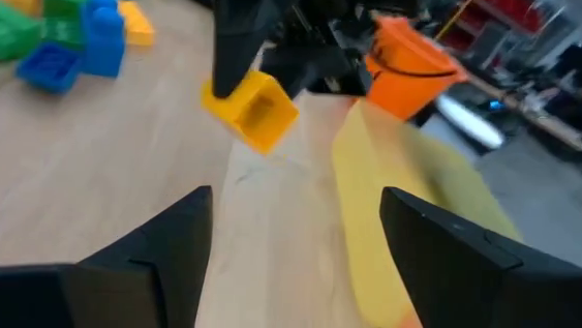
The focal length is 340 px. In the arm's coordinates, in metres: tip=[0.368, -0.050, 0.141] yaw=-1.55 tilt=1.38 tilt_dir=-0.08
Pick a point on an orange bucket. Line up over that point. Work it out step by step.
Orange bucket: pixel (415, 70)
Spot straight below the gripper: below the picture
Error right in the picture ≈ 0.220 m
Error up in the picture ≈ 0.380 m
Picture right, in the arm's axes = (cos(yaw), sin(yaw)) = (cos(-1.55), sin(-1.55)) = (0.021, -1.000)
Picture up, in the arm's axes = (-sin(yaw), cos(yaw)) = (1.000, 0.021)
Move = error right * picture right + error up * picture up = 0.220 * (0.021, -1.000) + 0.380 * (1.000, 0.021) = (0.385, -0.212) m
Goal = tip + move = (0.368, -0.050) + (0.385, -0.212) = (0.753, -0.262) m
Length of the move = sqrt(0.385^2 + (-0.212)^2) = 0.440 m
Lined up to begin with (within 0.02 m)? 0.440 >= 0.02, so no
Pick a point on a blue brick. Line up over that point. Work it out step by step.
Blue brick: pixel (50, 69)
Spot straight below the gripper: below the picture
Error right in the picture ≈ -0.155 m
Error up in the picture ≈ 0.169 m
Picture right, in the arm's axes = (cos(yaw), sin(yaw)) = (cos(-1.55), sin(-1.55)) = (0.021, -1.000)
Picture up, in the arm's axes = (-sin(yaw), cos(yaw)) = (1.000, 0.021)
Move = error right * picture right + error up * picture up = -0.155 * (0.021, -1.000) + 0.169 * (1.000, 0.021) = (0.166, 0.159) m
Goal = tip + move = (0.368, -0.050) + (0.166, 0.159) = (0.534, 0.109) m
Length of the move = sqrt(0.166^2 + 0.159^2) = 0.230 m
Lined up to begin with (within 0.02 m)? 0.230 >= 0.02, so no
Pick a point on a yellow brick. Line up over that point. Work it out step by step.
Yellow brick: pixel (139, 28)
Spot straight below the gripper: below the picture
Error right in the picture ≈ -0.131 m
Error up in the picture ≈ 0.301 m
Picture right, in the arm's axes = (cos(yaw), sin(yaw)) = (cos(-1.55), sin(-1.55)) = (0.021, -1.000)
Picture up, in the arm's axes = (-sin(yaw), cos(yaw)) = (1.000, 0.021)
Move = error right * picture right + error up * picture up = -0.131 * (0.021, -1.000) + 0.301 * (1.000, 0.021) = (0.298, 0.137) m
Goal = tip + move = (0.368, -0.050) + (0.298, 0.137) = (0.666, 0.087) m
Length of the move = sqrt(0.298^2 + 0.137^2) = 0.328 m
Lined up to begin with (within 0.02 m)? 0.328 >= 0.02, so no
